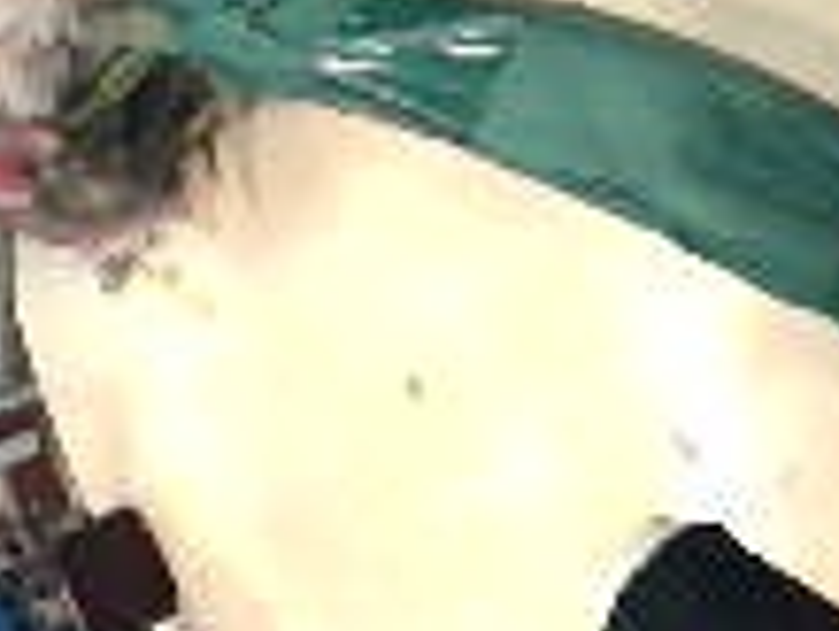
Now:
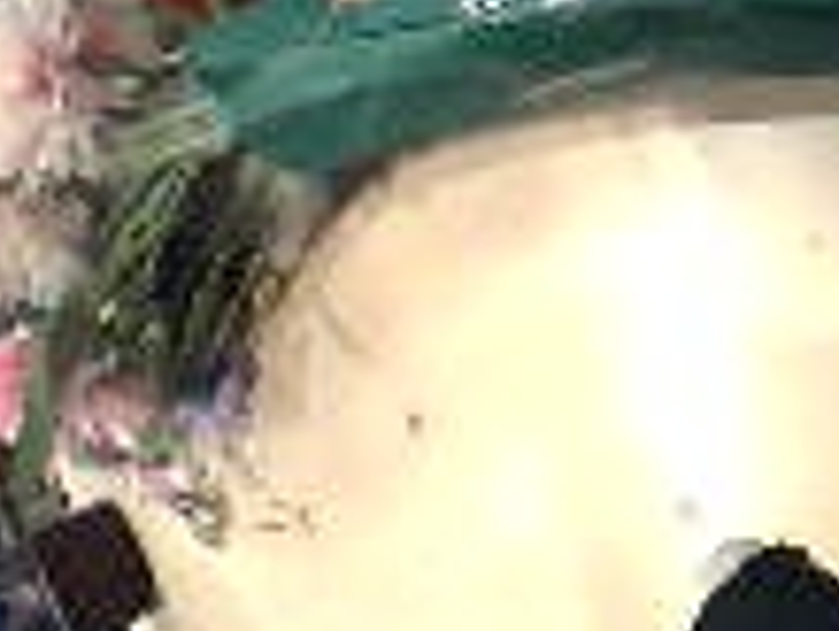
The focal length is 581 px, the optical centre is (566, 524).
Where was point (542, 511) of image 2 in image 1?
[543, 484]
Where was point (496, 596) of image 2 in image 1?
[503, 575]
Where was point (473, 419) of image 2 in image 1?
[471, 394]
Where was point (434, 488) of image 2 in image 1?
[437, 468]
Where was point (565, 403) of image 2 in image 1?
[560, 371]
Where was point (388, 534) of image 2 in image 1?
[395, 519]
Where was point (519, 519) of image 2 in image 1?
[521, 493]
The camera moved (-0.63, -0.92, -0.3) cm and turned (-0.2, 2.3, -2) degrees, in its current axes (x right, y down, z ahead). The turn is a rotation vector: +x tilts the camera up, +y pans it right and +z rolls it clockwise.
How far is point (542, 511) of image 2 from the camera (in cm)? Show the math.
In image 1: (543, 484)
Lens distortion: small
Corrected for the turn = (543, 484) rotated by (0.2, -2.3, 2) degrees = (521, 481)
Disparity in y = 481 − 511 = -30 px
Pixels from centre = 481 − 524 = -43 px
Depth = (focal length × move down − pixels from centre × move ahead) ÷ disparity = (581 × (-0.92) − (-43) × (-0.3)) ÷ (-30) = (-534.52 − 12.9) ÷ (-30) = -547.42 ÷ (-30) = 18.2 cm
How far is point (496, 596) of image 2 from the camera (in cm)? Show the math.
In image 1: (503, 575)
Lens distortion: small
Corrected for the turn = (503, 575) rotated by (0.2, -2.3, 2) degrees = (478, 571)
Disparity in y = 571 − 596 = -25 px
Pixels from centre = 571 − 524 = 47 px
Depth = (focal length × move down − pixels from centre × move ahead) ÷ disparity = (581 × (-0.92) − 47 × (-0.3)) ÷ (-25) = (-534.52 − (-14.1)) ÷ (-25) = -520.42 ÷ (-25) = 20.8 cm
